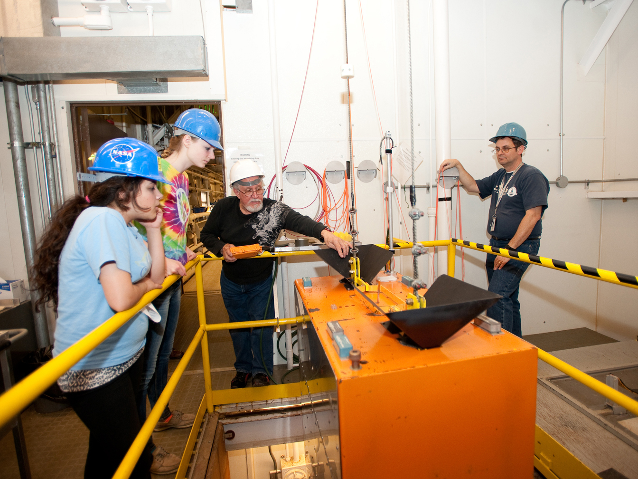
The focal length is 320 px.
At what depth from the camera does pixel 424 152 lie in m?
2.81

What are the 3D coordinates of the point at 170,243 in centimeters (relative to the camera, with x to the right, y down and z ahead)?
(-76, 2, 162)

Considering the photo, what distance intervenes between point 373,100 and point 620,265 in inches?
111

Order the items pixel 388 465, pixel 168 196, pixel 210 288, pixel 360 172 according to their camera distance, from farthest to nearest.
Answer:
pixel 210 288, pixel 360 172, pixel 168 196, pixel 388 465

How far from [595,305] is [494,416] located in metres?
3.20

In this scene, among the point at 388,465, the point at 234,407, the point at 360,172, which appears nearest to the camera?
the point at 388,465

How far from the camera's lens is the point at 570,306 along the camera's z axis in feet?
10.5

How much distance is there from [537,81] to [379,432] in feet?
11.2

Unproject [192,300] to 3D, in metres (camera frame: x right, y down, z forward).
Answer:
(-1.84, 0.89, 4.62)

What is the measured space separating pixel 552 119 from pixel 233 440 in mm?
3819

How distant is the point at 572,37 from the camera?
2961 mm

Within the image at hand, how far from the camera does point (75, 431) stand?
2137 millimetres

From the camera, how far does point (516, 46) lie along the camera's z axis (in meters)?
2.88

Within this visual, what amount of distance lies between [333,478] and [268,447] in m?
1.45

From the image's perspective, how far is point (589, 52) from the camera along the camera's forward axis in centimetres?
294

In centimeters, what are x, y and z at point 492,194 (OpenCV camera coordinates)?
(138, -36, 253)

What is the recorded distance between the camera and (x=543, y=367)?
234 cm

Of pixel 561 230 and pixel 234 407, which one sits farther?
pixel 561 230

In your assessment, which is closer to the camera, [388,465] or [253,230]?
[388,465]

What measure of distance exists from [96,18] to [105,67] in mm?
499

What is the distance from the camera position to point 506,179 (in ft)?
7.86

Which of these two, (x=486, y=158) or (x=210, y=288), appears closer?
(x=486, y=158)

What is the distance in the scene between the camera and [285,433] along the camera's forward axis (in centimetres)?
221
